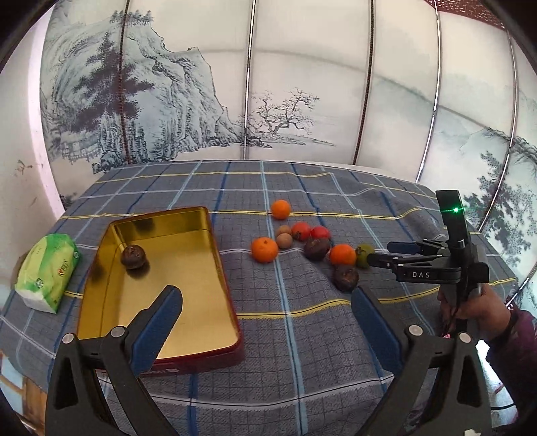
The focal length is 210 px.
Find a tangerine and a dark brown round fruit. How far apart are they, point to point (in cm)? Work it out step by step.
Tangerine: at (263, 249), depth ≈ 28.6 cm
Dark brown round fruit: at (315, 249), depth ≈ 29.6 cm
Gap in the image plane ≈ 7.6 cm
Depth gap = 29.6 - 28.6 = 1.0 cm
Total distance = sqrt(gap in the image plane^2 + depth gap^2) = sqrt(7.6^2 + 1.0^2) = 7.7 cm
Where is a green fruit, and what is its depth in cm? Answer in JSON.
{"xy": [362, 250], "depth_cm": 28.8}
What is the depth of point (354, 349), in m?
0.167
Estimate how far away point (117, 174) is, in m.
0.561
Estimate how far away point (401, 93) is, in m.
0.658
